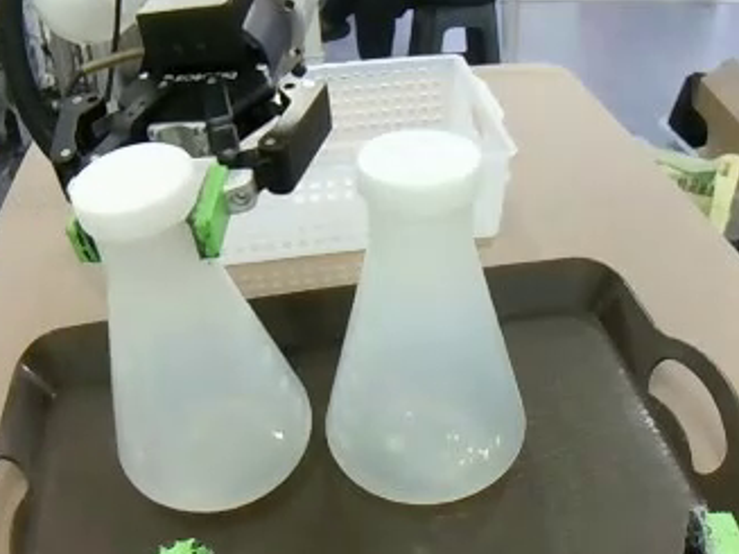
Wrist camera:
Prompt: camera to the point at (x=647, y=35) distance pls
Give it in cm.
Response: 371.8

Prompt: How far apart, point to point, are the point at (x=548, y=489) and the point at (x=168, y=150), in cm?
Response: 24.9

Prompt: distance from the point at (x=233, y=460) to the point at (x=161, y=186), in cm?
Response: 14.7

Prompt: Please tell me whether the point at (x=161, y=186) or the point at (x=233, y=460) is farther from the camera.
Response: point at (x=233, y=460)

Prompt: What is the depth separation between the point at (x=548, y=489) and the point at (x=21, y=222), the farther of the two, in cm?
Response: 28.5

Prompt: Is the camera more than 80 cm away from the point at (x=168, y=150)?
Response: No

